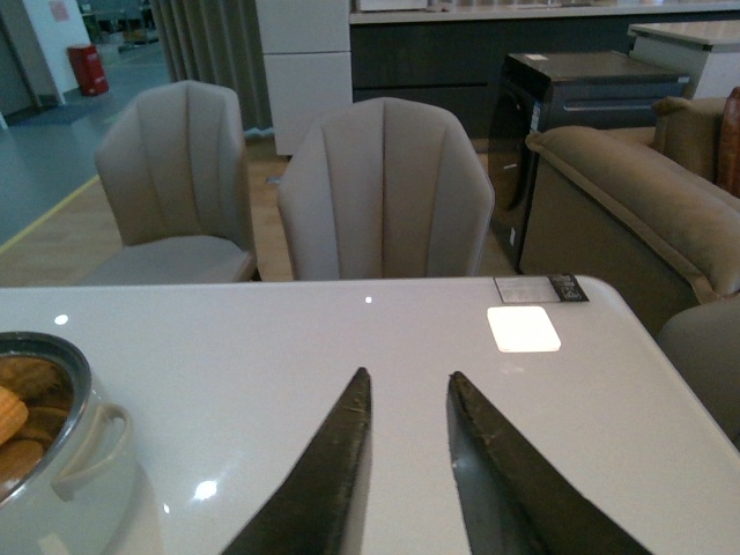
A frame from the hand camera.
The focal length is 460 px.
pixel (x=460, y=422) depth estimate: 8.6 cm
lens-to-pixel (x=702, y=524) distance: 43.6 cm
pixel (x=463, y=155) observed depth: 100.7 cm
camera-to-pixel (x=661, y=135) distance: 149.5 cm
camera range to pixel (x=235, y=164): 130.5 cm
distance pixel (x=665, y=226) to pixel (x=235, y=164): 111.3 cm
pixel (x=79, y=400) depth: 37.2 cm
